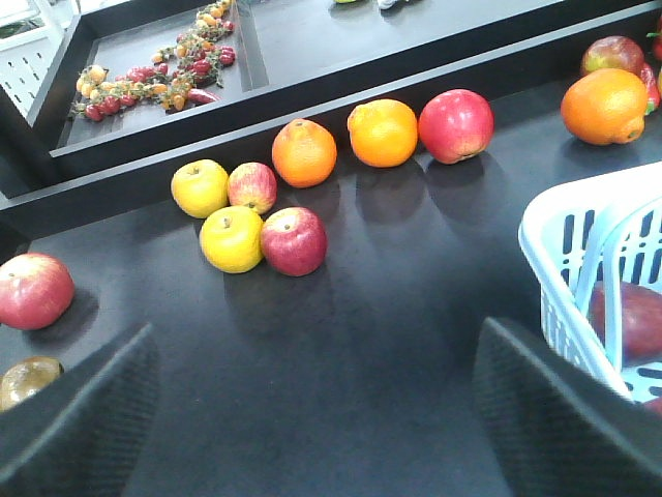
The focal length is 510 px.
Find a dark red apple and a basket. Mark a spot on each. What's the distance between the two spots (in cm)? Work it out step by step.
Dark red apple: at (456, 121), depth ≈ 63.7 cm
Basket: at (590, 230), depth ≈ 43.3 cm
Gap across the image ≈ 14.5 cm
Depth gap = 63.7 - 43.3 = 20.4 cm
Distance = sqrt(gap across the image^2 + depth gap^2) = sqrt(14.5^2 + 20.4^2) = 25.0 cm
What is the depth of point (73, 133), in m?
1.022
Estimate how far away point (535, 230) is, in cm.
38.9
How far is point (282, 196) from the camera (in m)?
0.733
